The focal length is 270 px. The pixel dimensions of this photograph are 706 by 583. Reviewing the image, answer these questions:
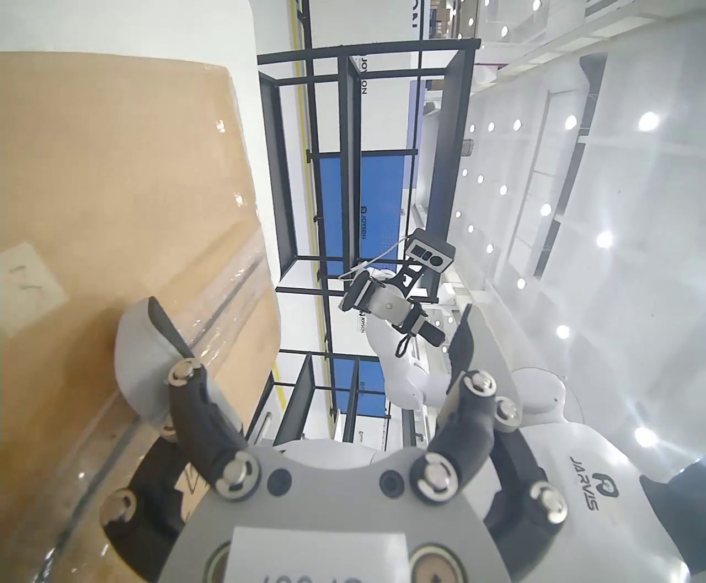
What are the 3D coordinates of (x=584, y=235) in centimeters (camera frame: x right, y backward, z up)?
(358.6, -362.9, 88.4)

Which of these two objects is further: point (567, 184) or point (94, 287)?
point (567, 184)

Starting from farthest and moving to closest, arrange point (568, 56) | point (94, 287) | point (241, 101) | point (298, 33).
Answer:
point (568, 56) > point (298, 33) > point (241, 101) > point (94, 287)

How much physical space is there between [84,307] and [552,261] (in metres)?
5.469

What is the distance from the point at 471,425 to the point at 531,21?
6072 millimetres

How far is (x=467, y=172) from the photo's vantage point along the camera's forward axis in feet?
18.994

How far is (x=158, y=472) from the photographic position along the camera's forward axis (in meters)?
0.074

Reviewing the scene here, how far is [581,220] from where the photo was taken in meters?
3.688

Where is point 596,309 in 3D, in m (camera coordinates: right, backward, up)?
(3.594, -3.464, -0.185)

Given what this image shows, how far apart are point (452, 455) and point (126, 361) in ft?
0.312

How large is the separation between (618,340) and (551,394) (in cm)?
418.2

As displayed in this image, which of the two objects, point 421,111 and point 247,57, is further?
point 421,111

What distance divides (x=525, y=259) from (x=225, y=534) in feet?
18.685

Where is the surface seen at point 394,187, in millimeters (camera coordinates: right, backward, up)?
(618, -2827, 1168)

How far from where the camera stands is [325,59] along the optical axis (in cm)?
231.2

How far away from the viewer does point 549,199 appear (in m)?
4.113

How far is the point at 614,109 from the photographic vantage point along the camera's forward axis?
3072 millimetres

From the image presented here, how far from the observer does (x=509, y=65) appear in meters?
4.024

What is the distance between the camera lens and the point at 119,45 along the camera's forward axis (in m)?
0.225

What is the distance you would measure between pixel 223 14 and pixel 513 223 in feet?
18.700

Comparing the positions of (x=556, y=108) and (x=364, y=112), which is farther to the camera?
(x=556, y=108)

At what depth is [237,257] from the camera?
0.172m

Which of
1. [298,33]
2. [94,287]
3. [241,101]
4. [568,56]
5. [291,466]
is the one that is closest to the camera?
[291,466]
